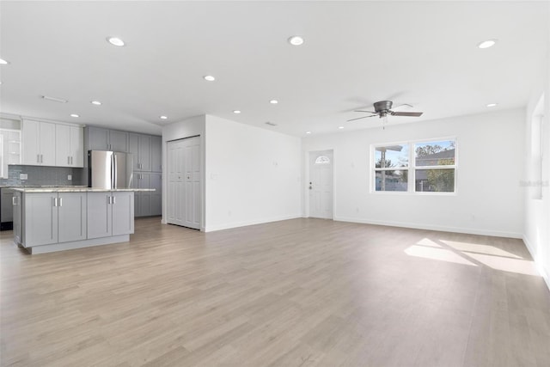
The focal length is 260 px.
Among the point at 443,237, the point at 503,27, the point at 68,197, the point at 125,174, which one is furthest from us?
the point at 125,174

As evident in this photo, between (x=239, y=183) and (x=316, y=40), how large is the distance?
4293 millimetres

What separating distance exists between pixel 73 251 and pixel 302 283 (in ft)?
12.1

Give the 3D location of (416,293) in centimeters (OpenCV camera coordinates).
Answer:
(137, 106, 256)

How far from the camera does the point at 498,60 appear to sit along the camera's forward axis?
10.4 ft

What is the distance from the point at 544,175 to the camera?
322 centimetres

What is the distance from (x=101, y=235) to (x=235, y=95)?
3289mm

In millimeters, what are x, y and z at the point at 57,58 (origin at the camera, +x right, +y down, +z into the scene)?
(-2610, -1493, 3174)

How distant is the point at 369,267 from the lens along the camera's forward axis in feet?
11.0

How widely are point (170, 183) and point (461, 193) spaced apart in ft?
22.4

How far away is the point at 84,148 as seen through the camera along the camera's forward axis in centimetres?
709

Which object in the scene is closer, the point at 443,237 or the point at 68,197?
the point at 68,197

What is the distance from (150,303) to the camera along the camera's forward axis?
2.32 meters

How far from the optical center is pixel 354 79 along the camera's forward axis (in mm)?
3770

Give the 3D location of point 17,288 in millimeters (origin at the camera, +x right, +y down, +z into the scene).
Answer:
(-2575, 1049, 2650)

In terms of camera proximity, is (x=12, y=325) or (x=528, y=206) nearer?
(x=12, y=325)

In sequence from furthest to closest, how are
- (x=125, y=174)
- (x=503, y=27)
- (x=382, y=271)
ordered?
(x=125, y=174) > (x=382, y=271) > (x=503, y=27)

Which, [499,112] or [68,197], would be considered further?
[499,112]

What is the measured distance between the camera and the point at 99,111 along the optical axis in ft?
18.4

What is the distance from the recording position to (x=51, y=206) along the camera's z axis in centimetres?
406

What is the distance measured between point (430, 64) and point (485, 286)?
2613 millimetres

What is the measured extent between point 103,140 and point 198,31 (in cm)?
610

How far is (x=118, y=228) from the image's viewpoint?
4.69 m
